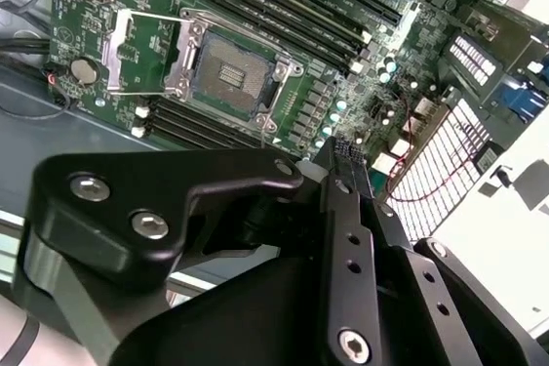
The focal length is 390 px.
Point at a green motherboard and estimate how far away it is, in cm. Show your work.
Location: (285, 75)
Edges: (58, 79), (434, 79)
Span in pixels = 434 - 58 = 376 px
Actual span: about 31.7 cm
Distance from the camera = focal length * actual span / span in pixels = 390 * 31.7 / 376 = 32.9 cm
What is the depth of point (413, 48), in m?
0.301
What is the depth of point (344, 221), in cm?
10.5
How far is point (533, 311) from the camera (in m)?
0.522
